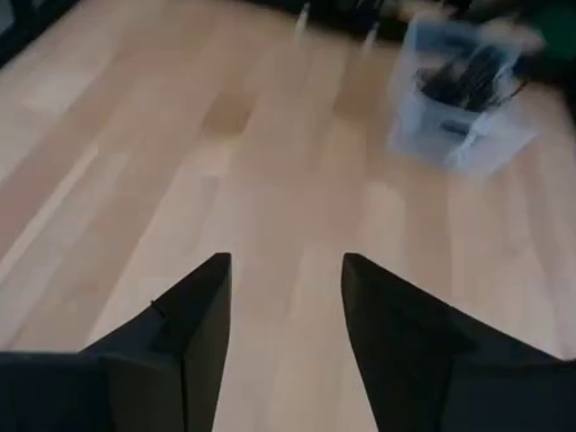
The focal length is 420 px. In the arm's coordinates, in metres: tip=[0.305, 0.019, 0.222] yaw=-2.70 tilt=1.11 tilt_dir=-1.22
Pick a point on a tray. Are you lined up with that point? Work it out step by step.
Tray: pixel (436, 129)
Spot straight below the gripper: below the image
Offset right in the image ≈ 0.225 m
Offset up in the image ≈ 0.305 m
Image right, in the arm's axes = (cos(yaw), sin(yaw)) = (cos(-2.70), sin(-2.70)) = (-0.904, -0.427)
Image up, in the arm's axes = (-sin(yaw), cos(yaw)) = (0.427, -0.904)
Move = offset right * image right + offset up * image up = 0.225 * (-0.904, -0.427) + 0.305 * (0.427, -0.904) = (-0.073, -0.372) m
New position = tip + move = (0.305, 0.019) + (-0.073, -0.372) = (0.232, -0.353) m
Distance to move = sqrt((-0.073)^2 + (-0.372)^2) = 0.379 m
Lined up (within 0.02 m)? 0.379 >= 0.02, so no
